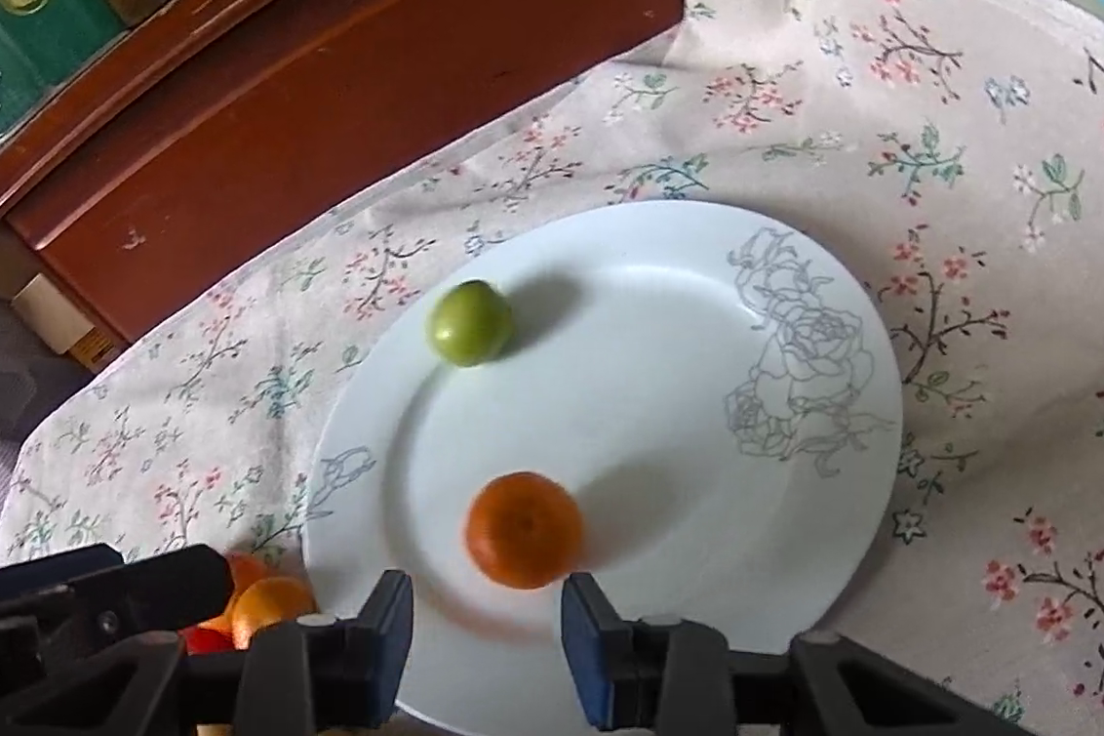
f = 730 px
Operator: Estimate the true distance between the green fruit seen at [470, 319] and the white plate seen at [697, 372]. (Unit: inches)
Robot: 3.3 inches
Operator: How wide must the gripper open to fit around the green fruit? (Unit: inches)
Robot: 1.3 inches
Operator: Give me the range from the camera to the green fruit. (Unit: inches)
Robot: 10.4 inches
